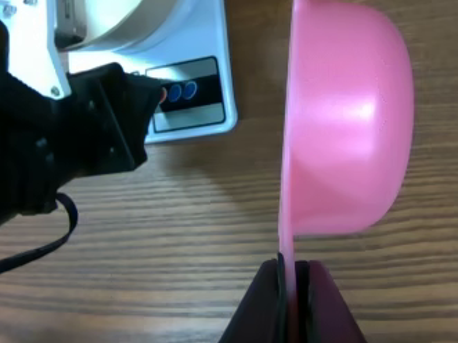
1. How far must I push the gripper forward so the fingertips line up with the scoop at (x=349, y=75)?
0.011 meters
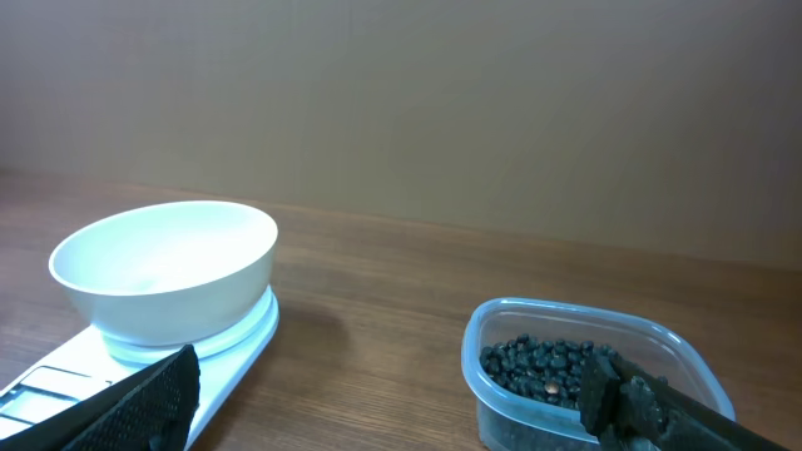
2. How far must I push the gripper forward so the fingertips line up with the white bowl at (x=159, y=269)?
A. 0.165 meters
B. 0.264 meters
B. 0.264 meters
